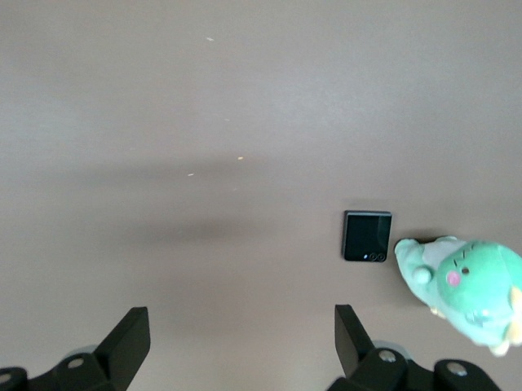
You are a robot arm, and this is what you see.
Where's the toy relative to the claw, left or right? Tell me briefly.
The toy is positioned to the gripper's right.
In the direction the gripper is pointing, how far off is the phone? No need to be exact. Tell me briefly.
The along-axis distance from the fingertips to the phone works out to 34 centimeters.
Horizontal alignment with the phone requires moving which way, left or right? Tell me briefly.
Relative to the gripper, the phone is on the right.
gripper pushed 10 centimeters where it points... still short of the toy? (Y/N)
Y
